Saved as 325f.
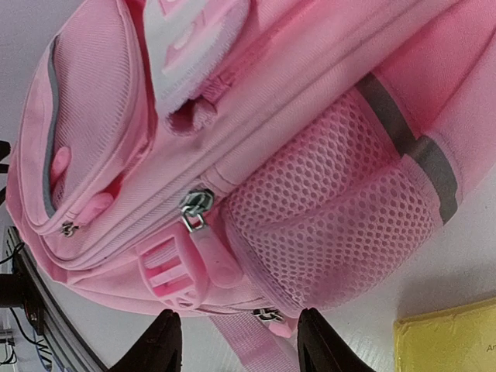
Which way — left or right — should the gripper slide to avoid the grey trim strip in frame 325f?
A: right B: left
B
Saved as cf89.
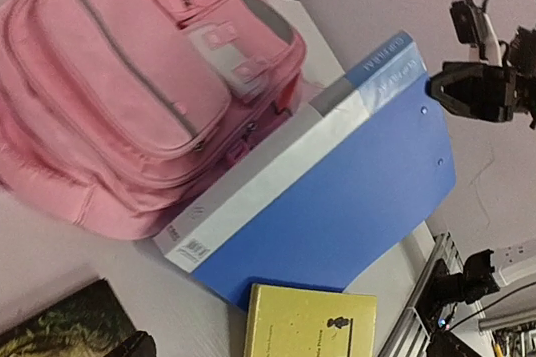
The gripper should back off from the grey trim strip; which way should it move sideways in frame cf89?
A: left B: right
B
